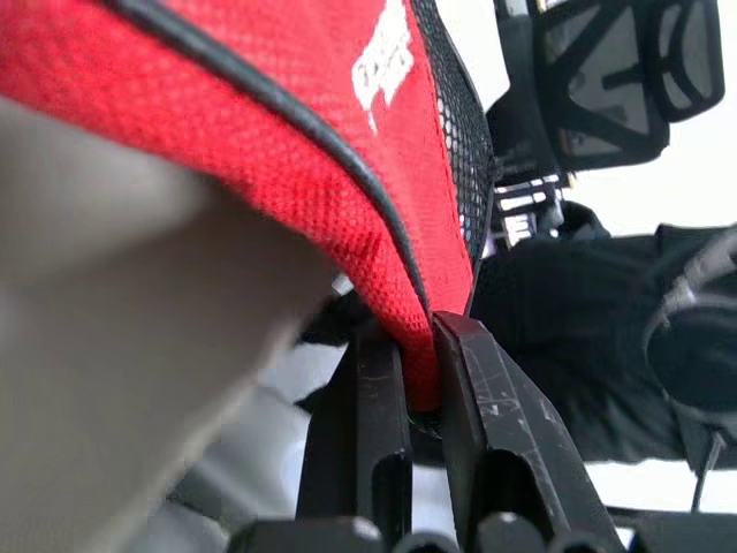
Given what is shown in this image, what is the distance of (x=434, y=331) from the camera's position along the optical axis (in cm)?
8.3

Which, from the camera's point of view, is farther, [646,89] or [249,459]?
[646,89]

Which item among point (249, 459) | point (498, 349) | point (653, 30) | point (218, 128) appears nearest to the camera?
point (218, 128)

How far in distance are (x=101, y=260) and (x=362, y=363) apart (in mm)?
65

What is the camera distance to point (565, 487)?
5.7cm

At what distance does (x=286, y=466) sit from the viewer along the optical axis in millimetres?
303

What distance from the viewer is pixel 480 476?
0.062 meters

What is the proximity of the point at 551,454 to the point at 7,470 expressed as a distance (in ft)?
0.299

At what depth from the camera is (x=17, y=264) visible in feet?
0.278

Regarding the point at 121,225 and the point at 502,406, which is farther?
the point at 121,225

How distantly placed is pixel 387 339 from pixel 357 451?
22 mm

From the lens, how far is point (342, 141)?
59 mm

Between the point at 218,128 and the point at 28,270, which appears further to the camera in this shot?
the point at 28,270

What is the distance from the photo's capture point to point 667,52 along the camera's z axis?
897 mm

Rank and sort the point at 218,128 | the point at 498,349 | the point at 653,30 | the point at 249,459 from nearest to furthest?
the point at 218,128
the point at 498,349
the point at 249,459
the point at 653,30

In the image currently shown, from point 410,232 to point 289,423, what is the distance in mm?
284

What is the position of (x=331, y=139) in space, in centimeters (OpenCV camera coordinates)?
(-0.5, -1.8, 5.8)

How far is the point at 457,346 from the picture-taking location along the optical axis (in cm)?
7.6

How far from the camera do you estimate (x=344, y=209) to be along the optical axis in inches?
2.47

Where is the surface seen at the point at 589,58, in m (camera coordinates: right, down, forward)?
(0.468, -0.479, 0.946)

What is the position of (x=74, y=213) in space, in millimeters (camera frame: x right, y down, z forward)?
(-62, -15, 94)

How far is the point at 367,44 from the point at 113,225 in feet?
0.222
